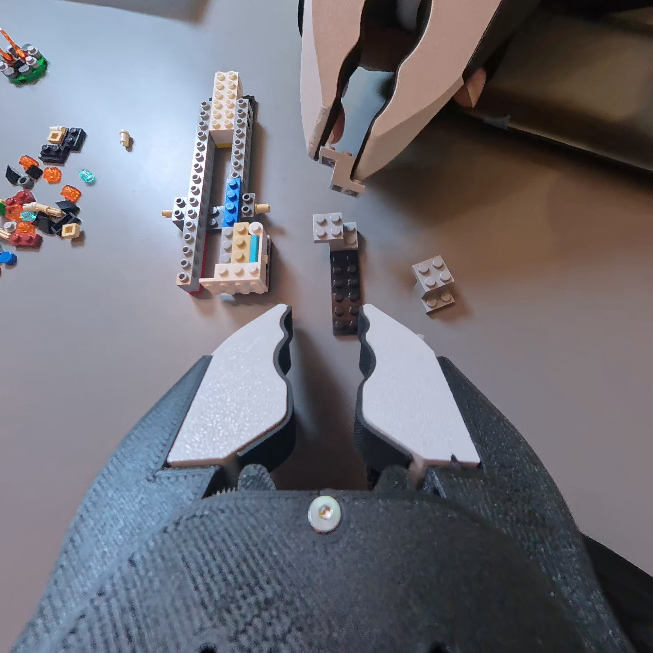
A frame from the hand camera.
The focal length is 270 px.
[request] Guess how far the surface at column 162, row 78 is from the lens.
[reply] 20.6 centimeters
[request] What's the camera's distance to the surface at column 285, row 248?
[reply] 16.4 centimeters
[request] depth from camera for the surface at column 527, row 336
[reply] 14.2 centimeters
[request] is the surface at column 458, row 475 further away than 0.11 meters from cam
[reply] Nope
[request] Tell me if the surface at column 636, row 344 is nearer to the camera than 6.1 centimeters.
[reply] Nope
